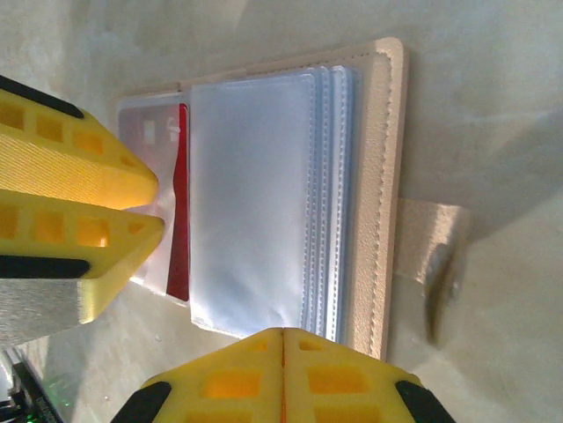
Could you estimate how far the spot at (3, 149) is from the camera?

10.3 cm

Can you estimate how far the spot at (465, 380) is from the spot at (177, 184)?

12.7 cm

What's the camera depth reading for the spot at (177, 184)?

15.2 cm

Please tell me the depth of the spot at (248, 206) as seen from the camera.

12.6 cm

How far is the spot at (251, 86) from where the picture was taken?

12.0 cm

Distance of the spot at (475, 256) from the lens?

8.7 cm

